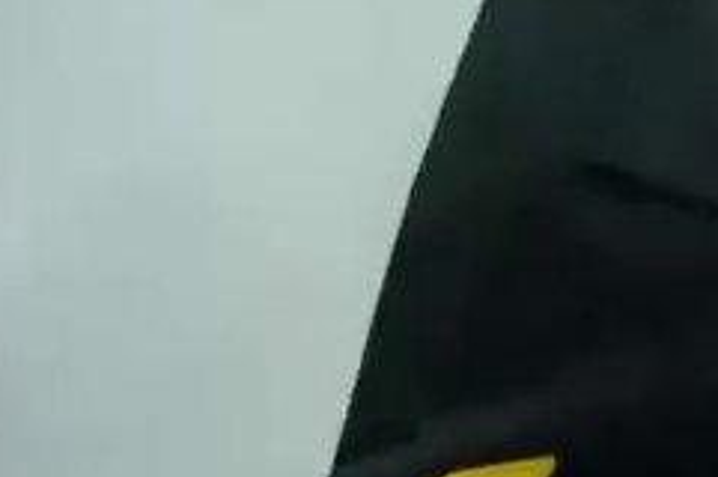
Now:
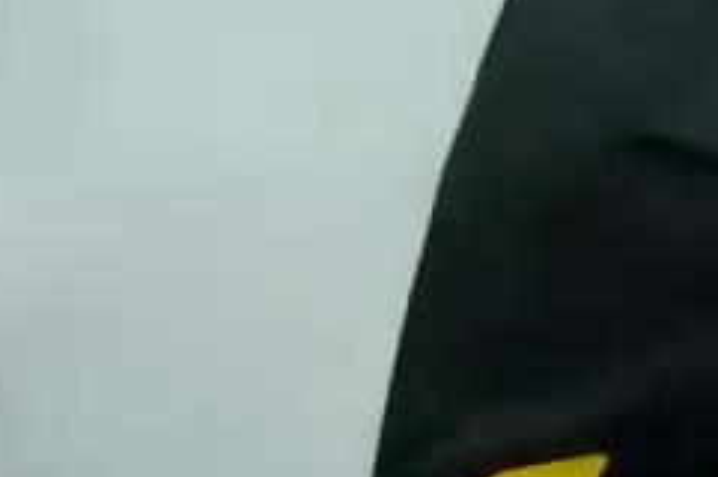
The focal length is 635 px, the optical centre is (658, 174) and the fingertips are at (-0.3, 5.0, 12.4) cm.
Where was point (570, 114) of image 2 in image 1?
[524, 142]
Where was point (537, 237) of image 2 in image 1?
[490, 252]
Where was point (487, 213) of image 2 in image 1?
[448, 232]
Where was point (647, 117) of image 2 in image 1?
[598, 147]
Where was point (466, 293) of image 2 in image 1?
[427, 305]
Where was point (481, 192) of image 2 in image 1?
[443, 213]
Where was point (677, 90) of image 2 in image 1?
[626, 122]
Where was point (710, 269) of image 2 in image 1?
[647, 280]
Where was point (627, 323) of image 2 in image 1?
[568, 329]
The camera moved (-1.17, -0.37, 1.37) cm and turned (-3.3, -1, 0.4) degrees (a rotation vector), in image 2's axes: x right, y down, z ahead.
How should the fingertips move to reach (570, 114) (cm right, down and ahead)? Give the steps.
In image 1: (524, 142)
Lens distortion: small
Without the rotation = (524, 142) rotated by (3.3, 1, -0.4) degrees = (535, 106)
Parallax in x = 535 − 570 = -35 px
Pixels from centre = 535 − 658 = -123 px
Depth = (focal length × move right − pixels from centre × move ahead) / parallax = (635 × (-1.17) − (-123) × 1.37) / (-35) = (-742.95 − (-168.51)) / (-35) = -574.44 / (-35) = 16.4 cm
Right of the camera = (x − centre x) × depth / focal length = (570 − 658) × 16.4 / 635 = -2.3 cm
Down from the camera = (y − centre y) × depth / focal length = (114 − 174) × 16.4 / 635 = -1.5 cm
Offset = (right, down, depth) − fingertips = (-2.3, -1.5, 16.4) − (-0.3, 5.0, 12.4) = (-2.0, -6.5, 4.0) cm
Between the fingers? no
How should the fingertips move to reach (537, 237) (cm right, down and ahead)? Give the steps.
In image 1: (490, 252)
Lens distortion: too large to triangulate
Depth ≈ 14.7 cm
Right of the camera = (x − centre x) × depth / focal length = (537 − 658) × 14.7 / 635 = -2.8 cm
Down from the camera = (y − centre y) × depth / focal length = (237 − 174) × 14.7 / 635 = 1.5 cm
Offset = (right, down, depth) − fingertips = (-2.8, 1.5, 14.7) − (-0.3, 5.0, 12.4) = (-2.5, -3.5, 2.3) cm
Between the fingers? no
